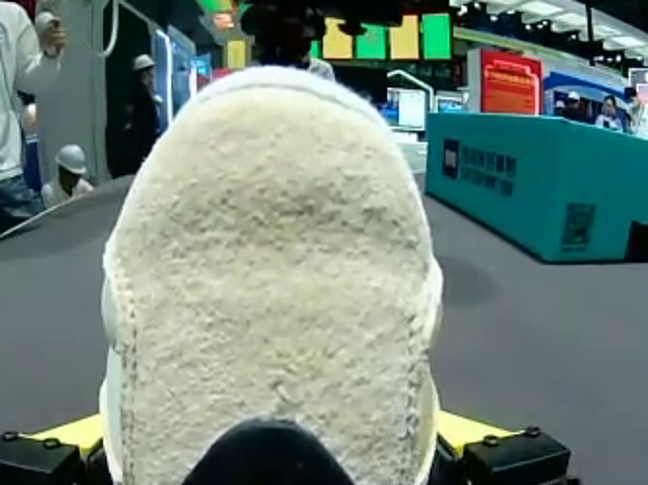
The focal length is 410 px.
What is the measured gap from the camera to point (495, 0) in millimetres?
6285

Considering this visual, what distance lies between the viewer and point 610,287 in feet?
1.023

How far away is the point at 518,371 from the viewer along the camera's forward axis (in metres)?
0.195

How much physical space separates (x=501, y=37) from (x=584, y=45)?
6.186ft

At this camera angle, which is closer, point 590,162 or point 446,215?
point 590,162

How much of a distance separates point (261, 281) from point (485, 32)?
8211 mm

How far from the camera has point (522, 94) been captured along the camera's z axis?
5800 millimetres

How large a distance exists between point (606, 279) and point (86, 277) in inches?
18.41

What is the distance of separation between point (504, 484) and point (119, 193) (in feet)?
2.391

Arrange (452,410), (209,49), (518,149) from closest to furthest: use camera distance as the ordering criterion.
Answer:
(452,410) → (518,149) → (209,49)

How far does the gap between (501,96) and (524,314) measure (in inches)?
263.59

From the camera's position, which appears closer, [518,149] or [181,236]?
[181,236]

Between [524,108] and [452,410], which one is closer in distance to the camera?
[452,410]

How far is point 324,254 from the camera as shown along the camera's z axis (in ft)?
0.203

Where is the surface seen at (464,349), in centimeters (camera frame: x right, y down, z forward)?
(8.0, 5.9, 21.8)

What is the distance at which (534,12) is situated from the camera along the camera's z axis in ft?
20.527

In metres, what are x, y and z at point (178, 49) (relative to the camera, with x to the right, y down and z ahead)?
(-2.341, -3.275, 6.076)

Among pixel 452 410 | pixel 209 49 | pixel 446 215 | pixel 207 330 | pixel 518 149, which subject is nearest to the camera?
pixel 207 330

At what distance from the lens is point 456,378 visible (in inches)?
7.52

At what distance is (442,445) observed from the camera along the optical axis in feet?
0.285

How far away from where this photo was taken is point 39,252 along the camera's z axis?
35.4cm

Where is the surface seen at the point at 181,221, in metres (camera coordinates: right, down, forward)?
(-0.021, -0.003, 0.060)

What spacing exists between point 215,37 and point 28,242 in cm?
730.2
